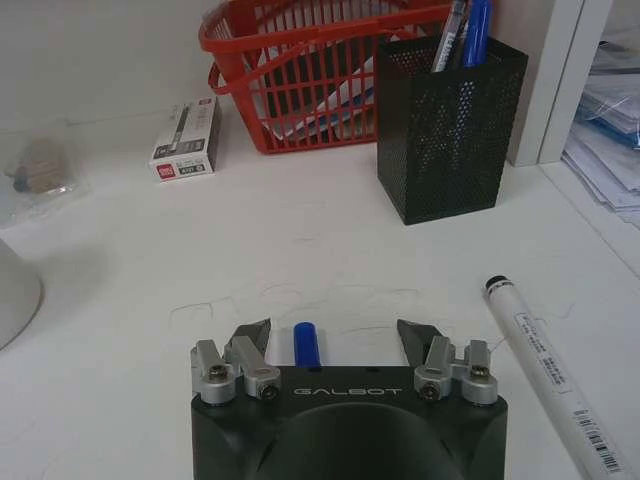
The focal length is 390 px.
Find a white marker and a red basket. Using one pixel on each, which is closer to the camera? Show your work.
White marker: at (553, 372), depth: about 18.3 cm
Red basket: at (300, 71), depth: about 33.0 cm
Depths: 18.3 < 33.0
Answer: white marker
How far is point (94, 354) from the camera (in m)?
0.240
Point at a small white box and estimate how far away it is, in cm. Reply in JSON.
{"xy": [187, 137], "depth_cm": 39.9}
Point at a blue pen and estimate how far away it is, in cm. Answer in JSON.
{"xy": [305, 343], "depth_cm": 21.1}
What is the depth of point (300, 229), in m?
0.305
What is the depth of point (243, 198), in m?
0.345
